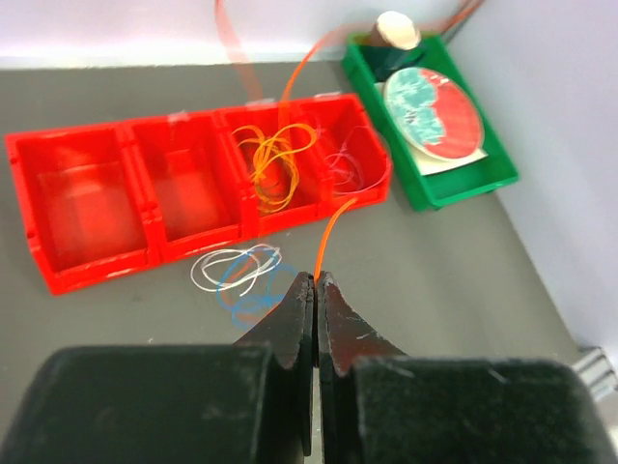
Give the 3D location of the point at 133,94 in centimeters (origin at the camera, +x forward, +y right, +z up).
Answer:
(57.6, -27.8, 21.3)

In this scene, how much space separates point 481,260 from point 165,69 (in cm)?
64.9

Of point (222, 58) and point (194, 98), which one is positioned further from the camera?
point (222, 58)

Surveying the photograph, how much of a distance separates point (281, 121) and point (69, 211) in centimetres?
31.7

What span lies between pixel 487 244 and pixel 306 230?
37.0cm

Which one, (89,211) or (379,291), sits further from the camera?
(379,291)

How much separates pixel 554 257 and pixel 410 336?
1.301 ft

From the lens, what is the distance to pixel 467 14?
80.1cm

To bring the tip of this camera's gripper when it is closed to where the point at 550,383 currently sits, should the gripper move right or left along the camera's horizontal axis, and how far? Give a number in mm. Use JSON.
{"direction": "right", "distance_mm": 19}

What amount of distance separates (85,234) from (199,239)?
145mm

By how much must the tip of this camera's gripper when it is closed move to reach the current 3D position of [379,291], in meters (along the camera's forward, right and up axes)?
(0.453, 0.103, -0.075)

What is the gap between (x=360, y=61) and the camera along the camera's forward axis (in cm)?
69.6

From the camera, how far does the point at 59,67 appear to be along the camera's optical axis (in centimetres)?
55.0

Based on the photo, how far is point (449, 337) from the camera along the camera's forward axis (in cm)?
61.7

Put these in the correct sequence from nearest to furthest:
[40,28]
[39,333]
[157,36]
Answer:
[39,333]
[40,28]
[157,36]

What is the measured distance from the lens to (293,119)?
574mm

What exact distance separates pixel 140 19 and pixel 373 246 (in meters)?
0.502

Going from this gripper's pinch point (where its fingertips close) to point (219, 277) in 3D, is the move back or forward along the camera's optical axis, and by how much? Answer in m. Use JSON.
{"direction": "forward", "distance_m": 0.371}

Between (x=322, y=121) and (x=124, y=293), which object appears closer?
(x=124, y=293)

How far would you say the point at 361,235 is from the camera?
2.061 feet

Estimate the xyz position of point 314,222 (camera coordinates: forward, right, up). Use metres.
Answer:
(0.605, 0.000, 0.016)

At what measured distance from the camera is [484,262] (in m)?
0.704

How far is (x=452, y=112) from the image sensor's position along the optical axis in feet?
2.511

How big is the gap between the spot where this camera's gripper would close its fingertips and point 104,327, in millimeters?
404

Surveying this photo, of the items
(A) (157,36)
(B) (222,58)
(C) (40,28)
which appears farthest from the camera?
(B) (222,58)

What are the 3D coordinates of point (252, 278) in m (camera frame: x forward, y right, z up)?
(0.536, -0.087, -0.066)

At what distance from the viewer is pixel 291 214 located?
544mm
